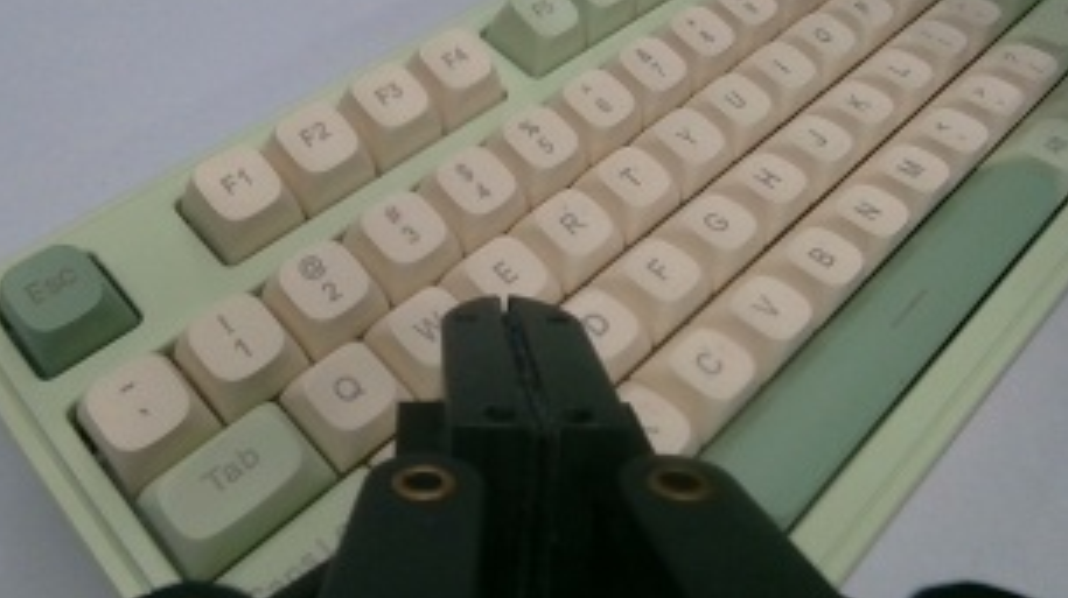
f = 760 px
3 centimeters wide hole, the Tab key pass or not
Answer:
yes
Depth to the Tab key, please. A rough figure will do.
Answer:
about 12 centimeters
